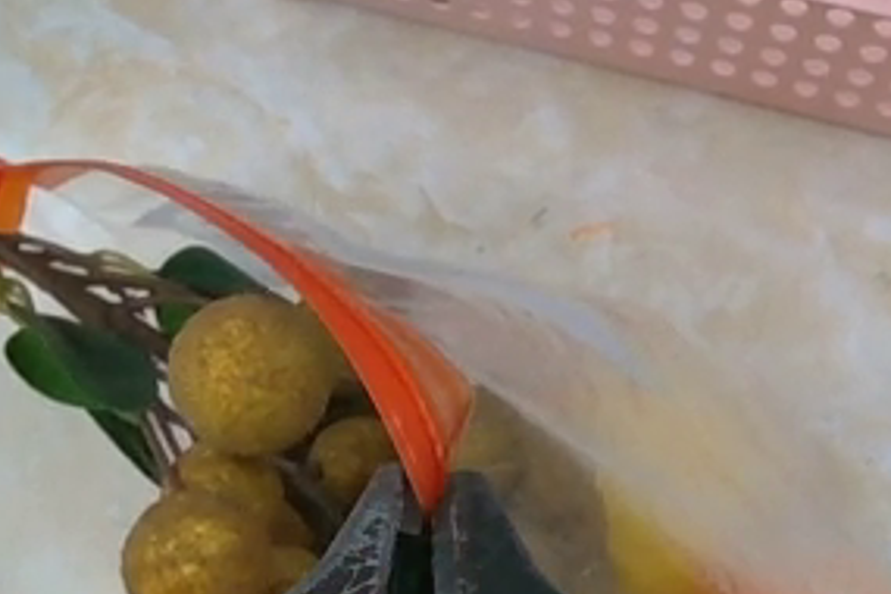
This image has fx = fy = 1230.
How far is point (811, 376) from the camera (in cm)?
41.8
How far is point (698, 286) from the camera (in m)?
0.429
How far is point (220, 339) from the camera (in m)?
0.197
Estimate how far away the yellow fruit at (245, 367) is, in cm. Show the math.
Physical size ≈ 2.6 cm
Edges: (213, 303), (286, 448)
Apparent size = √((286 - 213)² + (448 - 303)²) = 162 px
Depth = focal length · physical size / apparent size = 1230 · 2.6 / 162 = 19.7 cm
